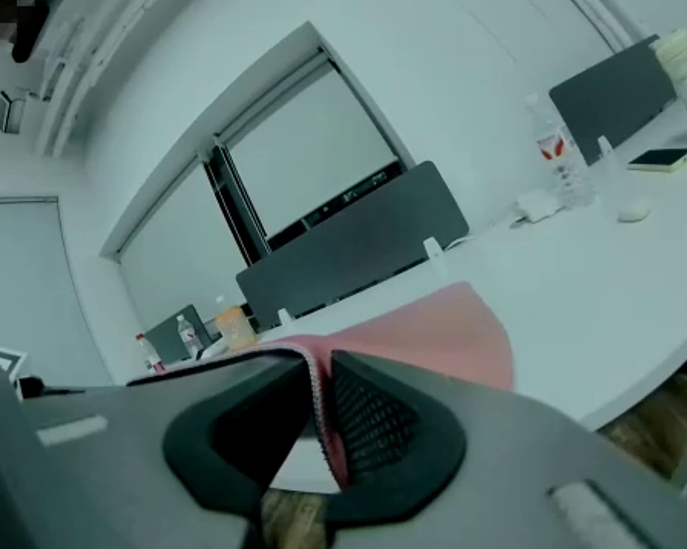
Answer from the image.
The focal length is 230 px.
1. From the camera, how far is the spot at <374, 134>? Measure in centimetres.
Estimated at 82.6 centimetres.
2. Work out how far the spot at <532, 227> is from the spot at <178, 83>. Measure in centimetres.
Roughly 157.6 centimetres in a straight line.
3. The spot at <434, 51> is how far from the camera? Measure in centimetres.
It's roughly 53.6 centimetres from the lens.
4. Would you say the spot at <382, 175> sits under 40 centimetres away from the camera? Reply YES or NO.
NO.
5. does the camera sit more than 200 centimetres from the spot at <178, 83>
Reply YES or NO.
NO.
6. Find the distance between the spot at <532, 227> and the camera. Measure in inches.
It's roughly 15.7 inches from the lens.
